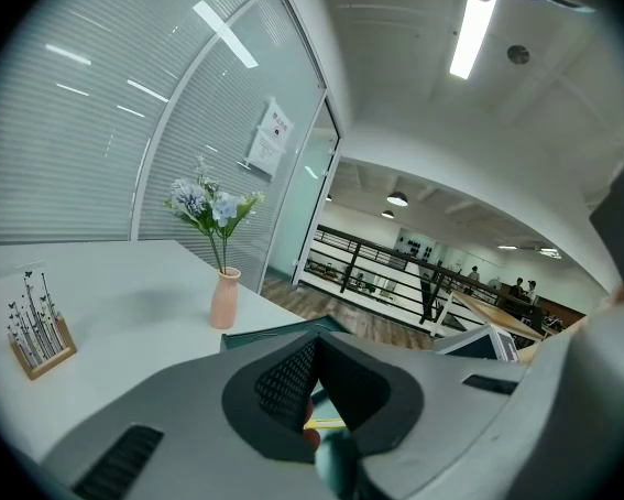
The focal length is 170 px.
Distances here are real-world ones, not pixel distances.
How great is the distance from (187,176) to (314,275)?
8.538 ft

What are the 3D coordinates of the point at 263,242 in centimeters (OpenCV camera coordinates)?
(-44.5, -6.5, 149.9)

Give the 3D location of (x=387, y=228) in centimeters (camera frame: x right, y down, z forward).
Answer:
(187.9, -53.0, 384.7)

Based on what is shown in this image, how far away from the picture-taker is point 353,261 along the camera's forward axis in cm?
267.7

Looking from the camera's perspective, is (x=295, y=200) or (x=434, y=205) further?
(x=434, y=205)

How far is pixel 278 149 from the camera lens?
1.155m

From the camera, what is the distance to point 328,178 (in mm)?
2374

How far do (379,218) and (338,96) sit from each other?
2.932 m

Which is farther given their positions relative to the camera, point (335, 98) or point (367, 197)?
point (367, 197)

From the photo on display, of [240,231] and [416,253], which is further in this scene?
[416,253]

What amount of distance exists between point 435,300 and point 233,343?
131.58 inches

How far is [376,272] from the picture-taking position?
9.810 feet

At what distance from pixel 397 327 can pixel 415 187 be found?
328.4cm

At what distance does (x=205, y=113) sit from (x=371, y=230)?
12.909 ft

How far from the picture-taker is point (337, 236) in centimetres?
303.0

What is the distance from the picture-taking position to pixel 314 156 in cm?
186.0

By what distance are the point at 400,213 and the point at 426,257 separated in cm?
133.2

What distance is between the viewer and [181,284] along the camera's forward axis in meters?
0.425

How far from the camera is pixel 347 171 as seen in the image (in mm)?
3660

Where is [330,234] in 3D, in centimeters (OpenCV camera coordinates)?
(35.2, -30.2, 310.1)

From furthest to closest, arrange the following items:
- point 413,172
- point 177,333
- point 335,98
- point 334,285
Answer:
point 334,285 > point 413,172 > point 335,98 > point 177,333

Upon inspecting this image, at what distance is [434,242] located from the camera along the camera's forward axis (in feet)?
11.918

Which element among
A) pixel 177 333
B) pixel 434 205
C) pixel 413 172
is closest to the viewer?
pixel 177 333
